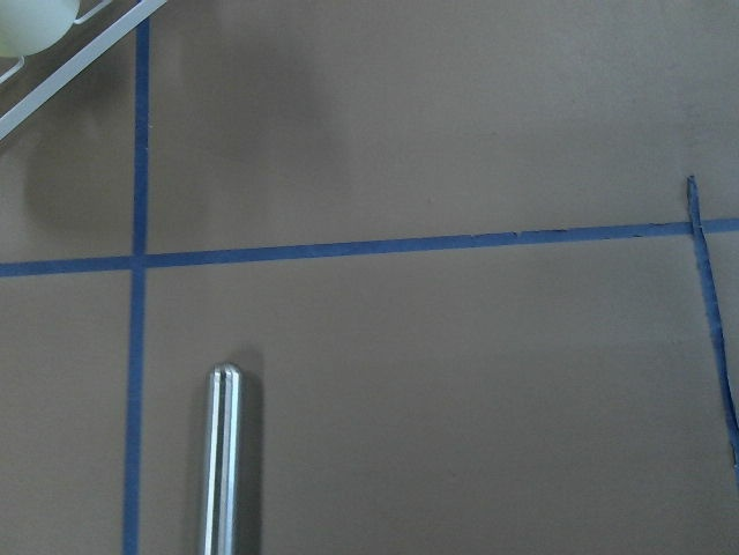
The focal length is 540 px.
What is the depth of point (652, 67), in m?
0.41
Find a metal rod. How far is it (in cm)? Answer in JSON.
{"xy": [224, 392], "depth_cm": 34.0}
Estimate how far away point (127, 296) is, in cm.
36.4
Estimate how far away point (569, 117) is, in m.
0.40
